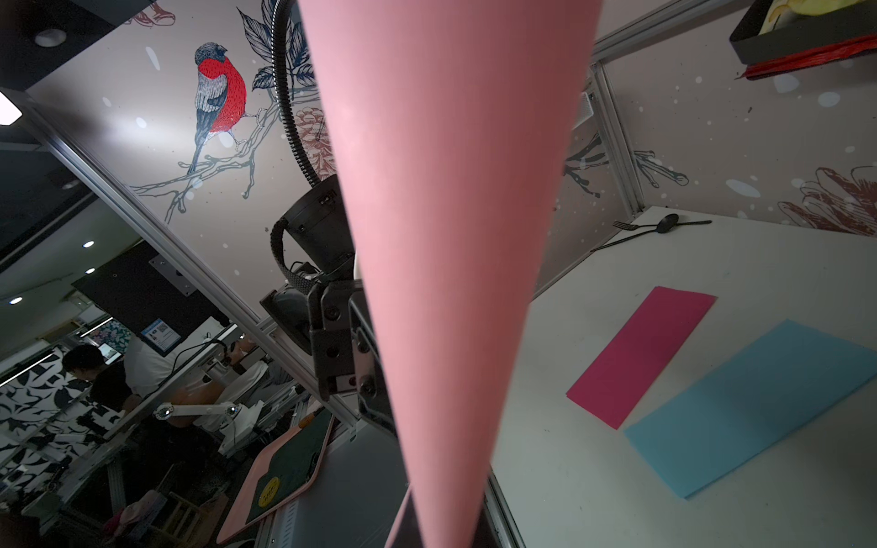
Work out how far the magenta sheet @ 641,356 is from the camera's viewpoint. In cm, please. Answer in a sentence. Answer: The magenta sheet @ 641,356 appears at a camera distance of 55.5 cm.
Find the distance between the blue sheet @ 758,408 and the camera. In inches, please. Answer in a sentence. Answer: The z-distance from the camera to the blue sheet @ 758,408 is 16.2 in.
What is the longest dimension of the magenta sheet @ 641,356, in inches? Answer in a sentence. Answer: Along its longest axis, the magenta sheet @ 641,356 measures 11.8 in.
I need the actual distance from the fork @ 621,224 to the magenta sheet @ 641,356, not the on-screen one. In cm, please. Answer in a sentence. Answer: Taking depth into account, the fork @ 621,224 and the magenta sheet @ 641,356 are 42.5 cm apart.
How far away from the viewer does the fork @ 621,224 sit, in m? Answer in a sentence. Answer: The z-distance from the camera to the fork @ 621,224 is 0.856 m.
